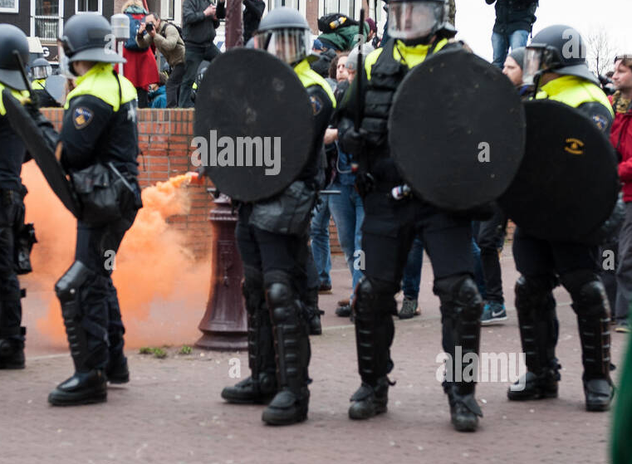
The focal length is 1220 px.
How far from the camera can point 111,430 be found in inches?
251

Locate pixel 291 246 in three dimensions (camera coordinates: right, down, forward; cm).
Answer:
(-14, 8, 679)

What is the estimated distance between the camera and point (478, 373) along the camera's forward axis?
23.4 feet

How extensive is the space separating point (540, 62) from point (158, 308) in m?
4.22

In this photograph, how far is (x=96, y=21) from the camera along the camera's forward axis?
6973 millimetres

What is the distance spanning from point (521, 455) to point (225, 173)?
2.16m

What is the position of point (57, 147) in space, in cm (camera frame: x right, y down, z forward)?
(-149, -49, 692)

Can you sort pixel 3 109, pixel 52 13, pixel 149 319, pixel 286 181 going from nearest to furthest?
pixel 286 181 < pixel 3 109 < pixel 149 319 < pixel 52 13

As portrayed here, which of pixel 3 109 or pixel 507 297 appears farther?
pixel 507 297

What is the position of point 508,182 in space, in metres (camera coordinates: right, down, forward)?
(0.98, -0.26, 6.28)

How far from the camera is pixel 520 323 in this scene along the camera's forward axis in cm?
737

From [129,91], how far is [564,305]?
5.80 meters

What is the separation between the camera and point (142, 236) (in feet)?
31.4

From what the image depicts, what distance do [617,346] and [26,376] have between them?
4478mm

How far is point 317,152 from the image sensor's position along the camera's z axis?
6.87 metres

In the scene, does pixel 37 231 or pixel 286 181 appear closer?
pixel 286 181

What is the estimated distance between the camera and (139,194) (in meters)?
7.13

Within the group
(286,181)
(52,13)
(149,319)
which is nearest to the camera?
(286,181)

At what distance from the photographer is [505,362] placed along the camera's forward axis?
843cm

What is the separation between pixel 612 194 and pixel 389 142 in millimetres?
1307

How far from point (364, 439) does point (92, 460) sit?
1434 millimetres

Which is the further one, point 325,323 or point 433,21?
point 325,323

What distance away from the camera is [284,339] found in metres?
6.60
